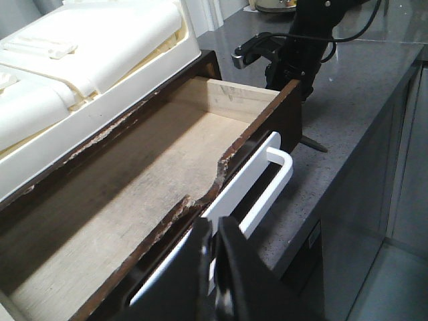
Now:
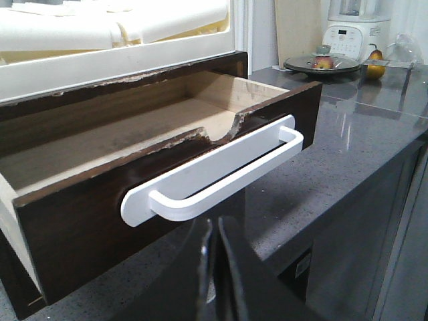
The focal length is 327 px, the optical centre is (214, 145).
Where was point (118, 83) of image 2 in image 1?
[87, 148]
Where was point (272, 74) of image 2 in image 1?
[245, 18]
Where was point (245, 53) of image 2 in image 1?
[212, 51]
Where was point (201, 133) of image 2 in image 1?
[188, 204]
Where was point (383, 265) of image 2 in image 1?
[389, 189]
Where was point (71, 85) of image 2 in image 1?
[39, 171]
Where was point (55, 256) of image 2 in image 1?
out of view
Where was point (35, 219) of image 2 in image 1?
out of view
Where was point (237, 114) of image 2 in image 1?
[220, 162]
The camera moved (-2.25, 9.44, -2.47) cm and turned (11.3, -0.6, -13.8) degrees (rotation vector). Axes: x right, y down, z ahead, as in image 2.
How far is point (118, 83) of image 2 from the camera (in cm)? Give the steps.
In image 1: (87, 148)
Lens distortion: small
Without the rotation = (87, 148) rotated by (-11.3, 0.6, 13.8) degrees = (85, 182)
Shift in y = 182 − 83 = 99 px
Pixels from centre = 182 − 145 = 37 px
Depth = (focal length × move down − pixels from centre × move ahead) ÷ shift = (327 × 9.44 − 37 × (-2.47)) ÷ 99 = (3086.88 − (-91.39)) ÷ 99 = 3178.27 ÷ 99 = 32.1 cm
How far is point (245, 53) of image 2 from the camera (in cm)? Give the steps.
In image 1: (212, 51)
Lens distortion: small
Without the rotation = (212, 51) rotated by (-11.3, 0.6, 13.8) degrees = (230, 120)
Shift in y = 120 − 53 = 67 px
Pixels from centre = 120 − 145 = -25 px
Depth = (focal length × move down − pixels from centre × move ahead) ÷ shift = (327 × 9.44 − (-25) × (-2.47)) ÷ 67 = (3086.88 − 61.75) ÷ 67 = 3025.13 ÷ 67 = 45.2 cm
